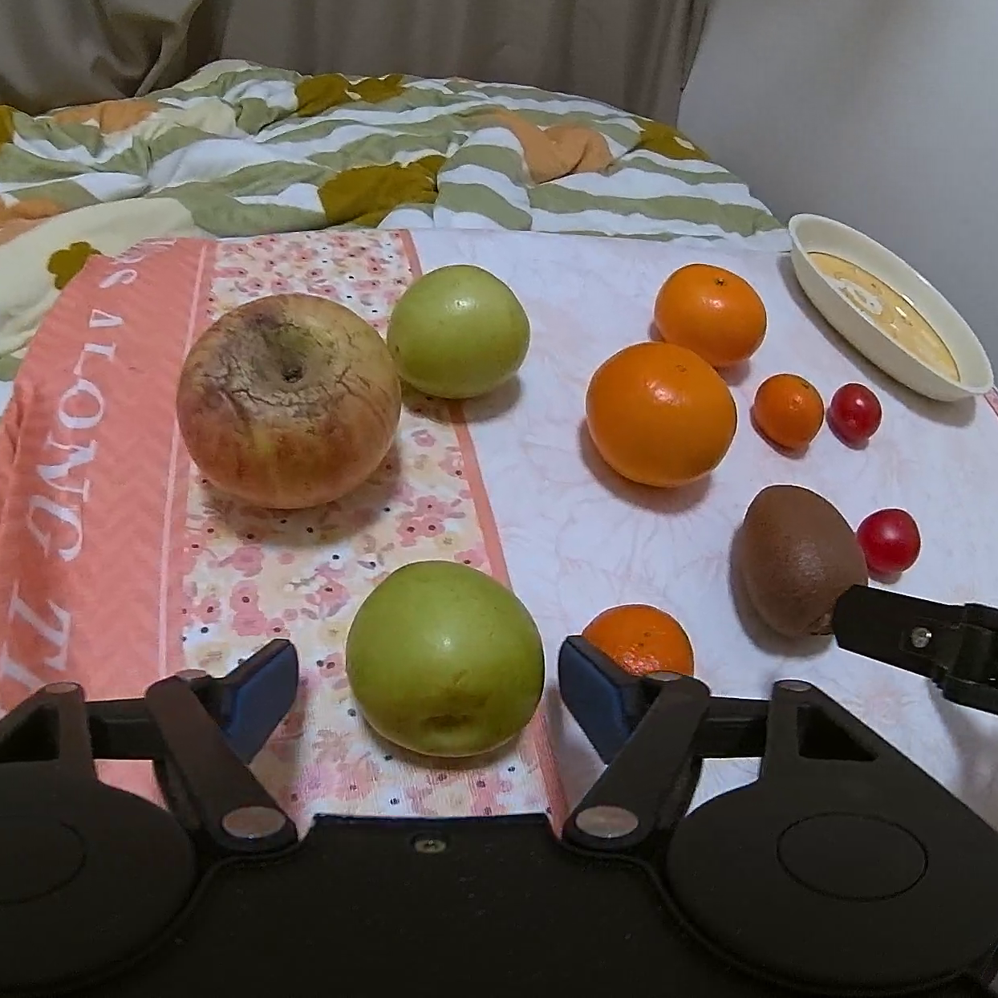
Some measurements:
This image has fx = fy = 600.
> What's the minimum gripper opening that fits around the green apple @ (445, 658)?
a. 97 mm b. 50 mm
b
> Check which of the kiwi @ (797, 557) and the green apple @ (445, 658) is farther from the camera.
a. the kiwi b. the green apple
a
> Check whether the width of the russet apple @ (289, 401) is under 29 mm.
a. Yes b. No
b
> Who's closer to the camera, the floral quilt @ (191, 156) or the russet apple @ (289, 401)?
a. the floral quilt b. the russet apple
b
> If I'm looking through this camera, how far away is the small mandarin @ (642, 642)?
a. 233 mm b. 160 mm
b
